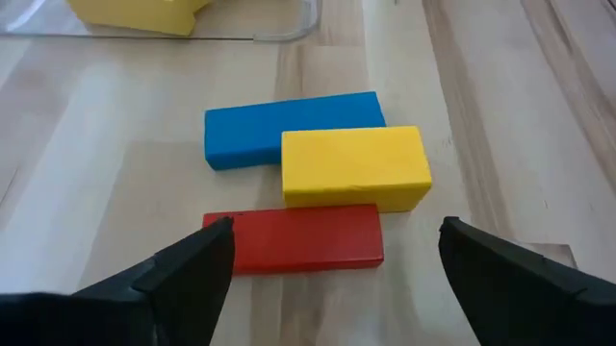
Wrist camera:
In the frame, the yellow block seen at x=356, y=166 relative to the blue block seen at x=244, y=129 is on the right.
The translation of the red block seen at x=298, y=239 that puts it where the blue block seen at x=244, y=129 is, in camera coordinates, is 0.027 m left, 0.050 m up and 0.023 m forward.
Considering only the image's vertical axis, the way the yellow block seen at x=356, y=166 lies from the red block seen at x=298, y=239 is up.
